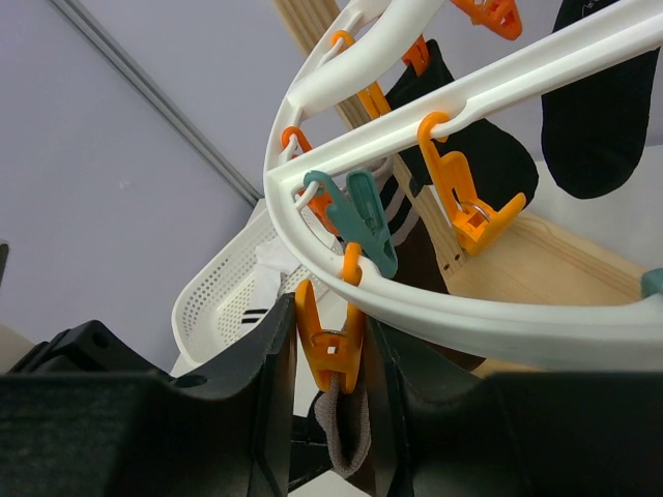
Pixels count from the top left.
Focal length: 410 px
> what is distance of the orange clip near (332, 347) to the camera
14.8 centimeters or so.
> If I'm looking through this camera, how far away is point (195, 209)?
I'd say 93.2 centimeters.
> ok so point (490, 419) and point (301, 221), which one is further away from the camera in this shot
Point (301, 221) is further away.
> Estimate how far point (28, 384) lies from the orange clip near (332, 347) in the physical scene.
About 11.9 centimeters apart.
